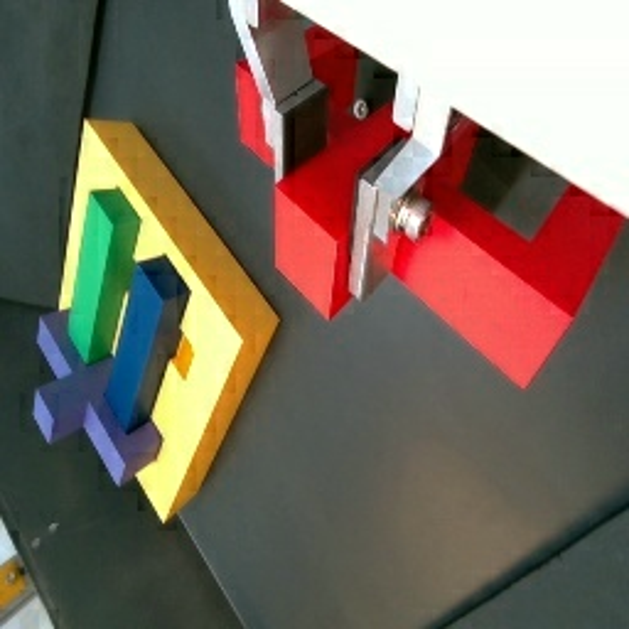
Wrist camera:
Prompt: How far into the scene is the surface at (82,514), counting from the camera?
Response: Around 468 millimeters.

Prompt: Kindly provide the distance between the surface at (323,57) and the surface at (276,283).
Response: Around 171 millimeters.

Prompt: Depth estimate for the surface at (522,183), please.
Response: Around 229 millimeters.

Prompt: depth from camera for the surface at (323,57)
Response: Around 196 millimeters.

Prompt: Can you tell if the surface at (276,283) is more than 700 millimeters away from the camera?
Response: No.

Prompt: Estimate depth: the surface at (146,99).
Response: Around 390 millimeters.

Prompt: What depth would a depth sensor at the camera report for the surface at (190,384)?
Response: Around 352 millimeters.

